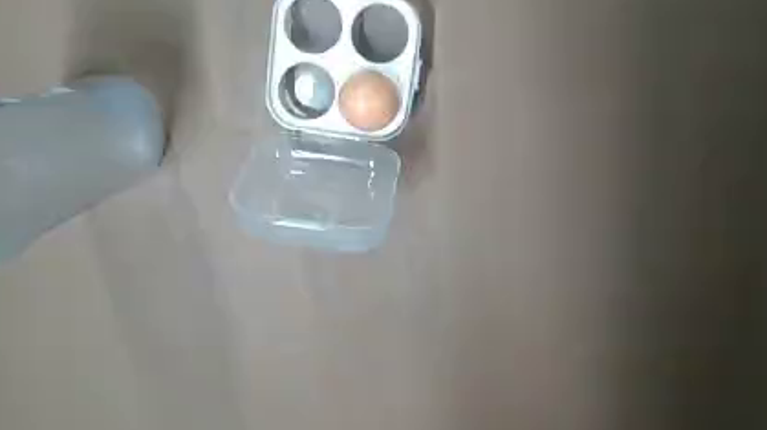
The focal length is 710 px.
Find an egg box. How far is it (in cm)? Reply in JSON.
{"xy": [317, 183], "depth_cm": 47.7}
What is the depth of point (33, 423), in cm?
63.5
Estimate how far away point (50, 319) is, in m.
0.60
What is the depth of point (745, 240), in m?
0.55
